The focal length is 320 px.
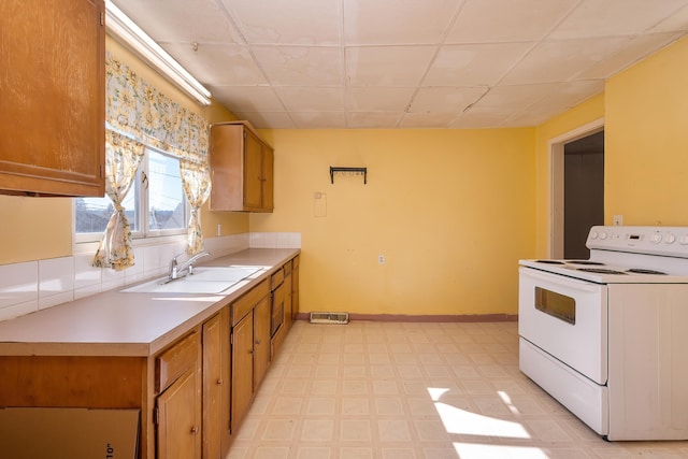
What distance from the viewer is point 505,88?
2.77 m

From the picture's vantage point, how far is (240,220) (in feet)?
12.2

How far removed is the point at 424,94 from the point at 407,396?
2517 millimetres

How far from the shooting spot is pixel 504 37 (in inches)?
78.7

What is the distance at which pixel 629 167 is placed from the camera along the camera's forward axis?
243cm

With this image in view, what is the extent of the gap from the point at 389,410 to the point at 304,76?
255 centimetres

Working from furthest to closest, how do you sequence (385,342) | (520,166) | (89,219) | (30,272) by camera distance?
(520,166) → (385,342) → (89,219) → (30,272)

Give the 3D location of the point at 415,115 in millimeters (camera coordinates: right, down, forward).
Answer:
(774, -1234, 3436)

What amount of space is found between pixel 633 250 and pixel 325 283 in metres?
2.93

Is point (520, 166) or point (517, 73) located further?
point (520, 166)

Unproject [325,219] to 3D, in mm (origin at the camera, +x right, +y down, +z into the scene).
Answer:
(-237, -122, 4004)

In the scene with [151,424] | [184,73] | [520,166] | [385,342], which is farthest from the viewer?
[520,166]

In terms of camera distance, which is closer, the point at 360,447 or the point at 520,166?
the point at 360,447

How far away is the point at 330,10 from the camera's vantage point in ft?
5.71

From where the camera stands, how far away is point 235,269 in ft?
8.02

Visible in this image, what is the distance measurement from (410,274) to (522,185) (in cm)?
178

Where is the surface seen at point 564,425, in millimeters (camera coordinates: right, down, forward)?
(1380, 1222, 1982)

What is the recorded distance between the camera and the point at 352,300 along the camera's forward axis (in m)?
4.00

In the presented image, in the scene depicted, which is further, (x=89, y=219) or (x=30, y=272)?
(x=89, y=219)

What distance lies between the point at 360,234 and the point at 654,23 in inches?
117

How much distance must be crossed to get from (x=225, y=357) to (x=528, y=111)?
3612mm

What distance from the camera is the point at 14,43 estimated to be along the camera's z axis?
0.90 metres

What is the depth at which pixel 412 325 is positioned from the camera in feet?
12.7
